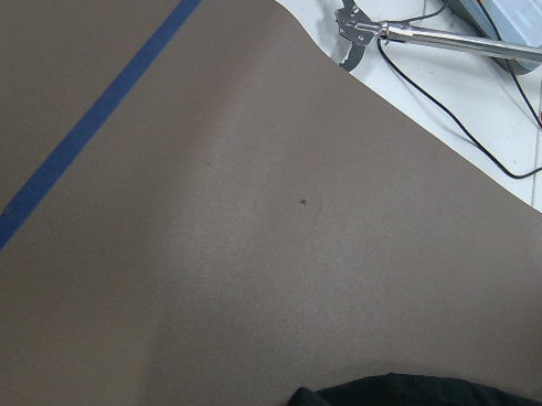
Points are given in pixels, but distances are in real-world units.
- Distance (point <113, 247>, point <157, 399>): 7 centimetres
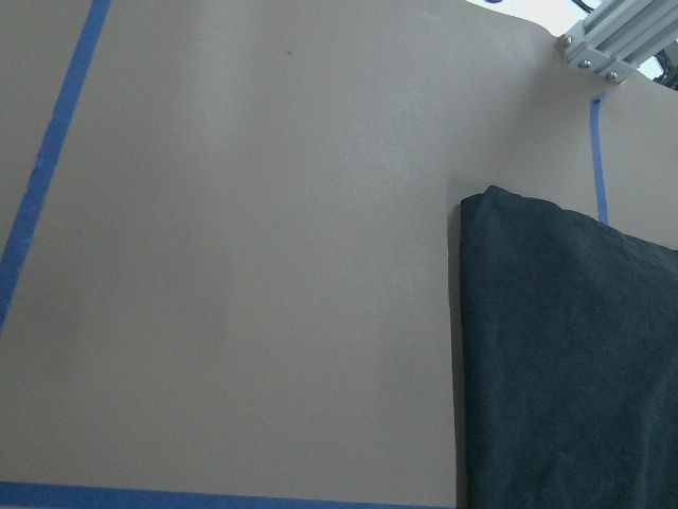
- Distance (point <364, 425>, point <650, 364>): 24 centimetres
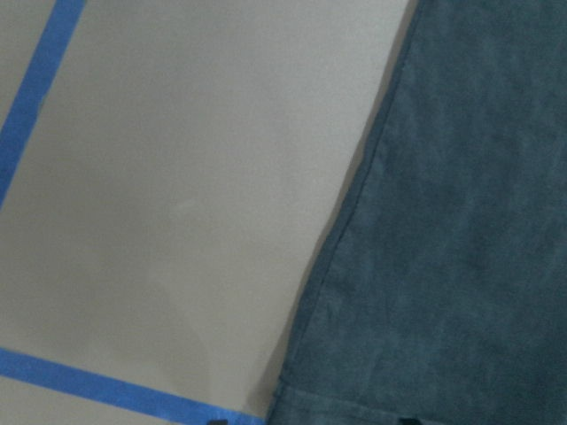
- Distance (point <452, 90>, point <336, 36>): 6 centimetres
